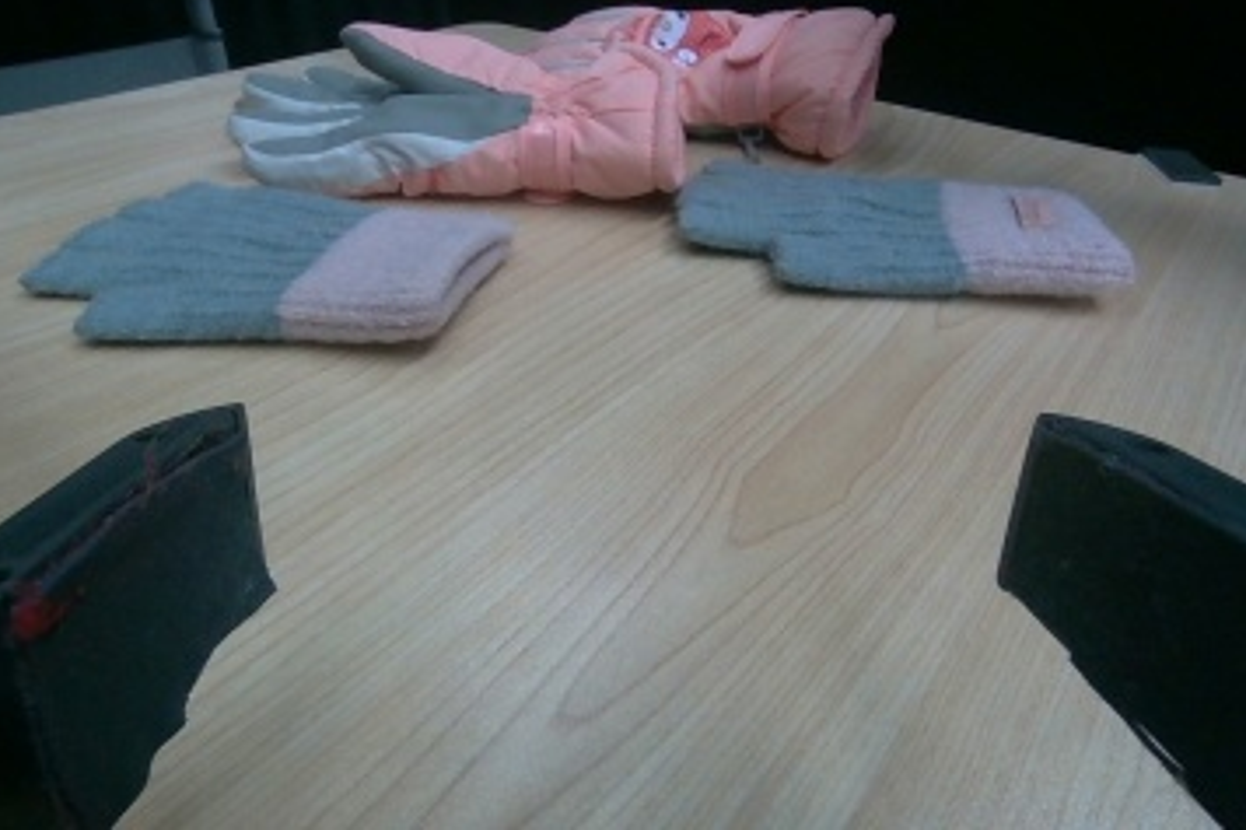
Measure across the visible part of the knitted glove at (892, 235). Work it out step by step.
Physical span ≈ 15.3 cm
Edge pixels: (682, 216), (1128, 257)
Span in the image = √((1128 − 682)² + (257 − 216)²) = 448 px
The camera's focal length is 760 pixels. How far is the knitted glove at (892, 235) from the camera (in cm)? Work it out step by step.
Distance from the camera = focal length × physical span ÷ span in the image = 760 × 15.3 ÷ 448 = 26.0 cm
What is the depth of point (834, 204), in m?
0.301
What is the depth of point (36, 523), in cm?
6.3
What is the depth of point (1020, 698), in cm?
14.3
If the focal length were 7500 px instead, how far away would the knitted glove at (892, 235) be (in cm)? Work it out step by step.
Distance from the camera = focal length × physical span ÷ span in the image = 7500 × 15.3 ÷ 448 = 256.1 cm
